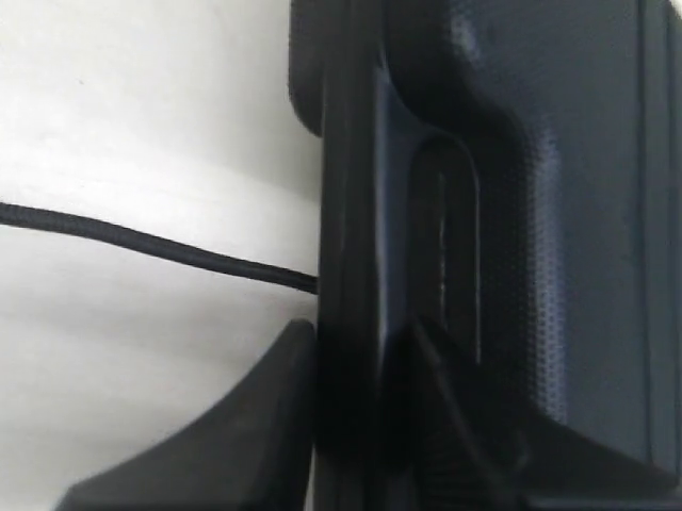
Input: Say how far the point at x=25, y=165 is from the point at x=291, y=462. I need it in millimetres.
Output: The point at x=291, y=462 lies at a distance from the point at x=25, y=165 of about 162 mm.
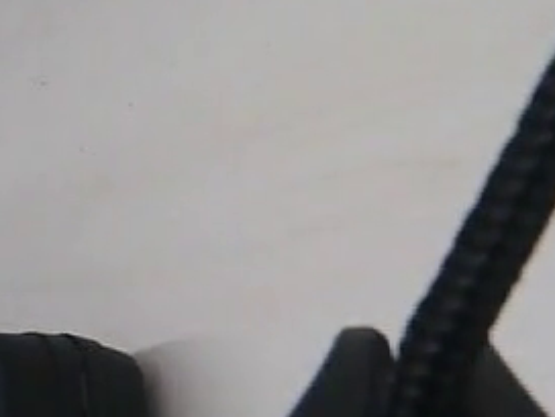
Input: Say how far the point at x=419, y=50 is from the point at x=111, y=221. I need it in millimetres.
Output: The point at x=111, y=221 lies at a distance from the point at x=419, y=50 of about 128 mm.
